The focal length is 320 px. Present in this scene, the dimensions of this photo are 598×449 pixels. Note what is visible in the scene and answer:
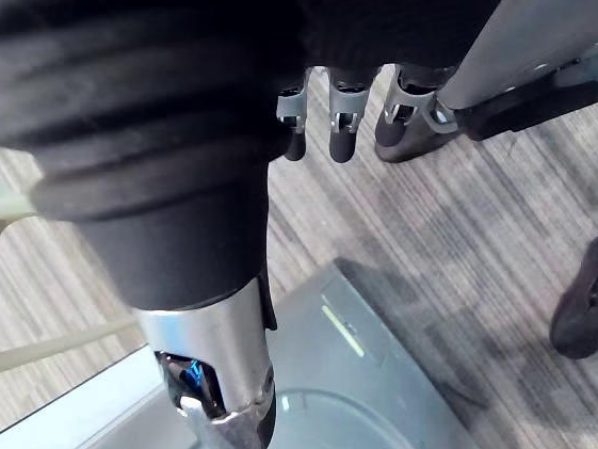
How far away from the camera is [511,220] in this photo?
518 millimetres

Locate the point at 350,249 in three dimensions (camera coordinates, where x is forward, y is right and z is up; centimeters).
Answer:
(59.2, 9.4, -4.5)

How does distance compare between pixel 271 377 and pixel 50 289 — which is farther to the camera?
pixel 50 289

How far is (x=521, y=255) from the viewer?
20.47 inches

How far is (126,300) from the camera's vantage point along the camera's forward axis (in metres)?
0.059

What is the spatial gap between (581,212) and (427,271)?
9.34 inches

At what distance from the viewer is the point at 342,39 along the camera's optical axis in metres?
0.066

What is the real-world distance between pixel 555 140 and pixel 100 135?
618mm

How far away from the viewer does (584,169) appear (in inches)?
18.96

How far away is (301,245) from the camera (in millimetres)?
617

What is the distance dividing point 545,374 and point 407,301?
0.804 feet

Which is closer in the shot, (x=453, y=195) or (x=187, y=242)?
(x=187, y=242)

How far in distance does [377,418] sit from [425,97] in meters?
0.379

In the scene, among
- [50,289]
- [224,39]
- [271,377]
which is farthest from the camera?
[50,289]

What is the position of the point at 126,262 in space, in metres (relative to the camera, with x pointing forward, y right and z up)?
(0.053, -0.029, -0.006)

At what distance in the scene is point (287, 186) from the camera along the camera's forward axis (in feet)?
2.010

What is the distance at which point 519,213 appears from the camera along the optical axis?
0.514 metres
